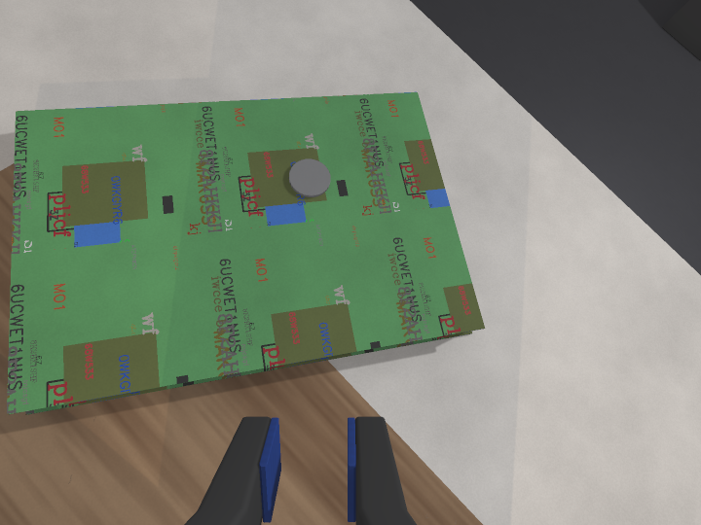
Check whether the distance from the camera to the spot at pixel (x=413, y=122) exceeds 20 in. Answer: No.
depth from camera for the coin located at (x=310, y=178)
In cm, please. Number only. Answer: 21.3
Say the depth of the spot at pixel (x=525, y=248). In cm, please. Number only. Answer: 24.1
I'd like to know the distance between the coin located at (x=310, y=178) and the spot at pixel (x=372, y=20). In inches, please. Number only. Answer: 5.1
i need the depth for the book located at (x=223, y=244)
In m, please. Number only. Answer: 0.197
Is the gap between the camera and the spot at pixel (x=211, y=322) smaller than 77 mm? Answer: No.
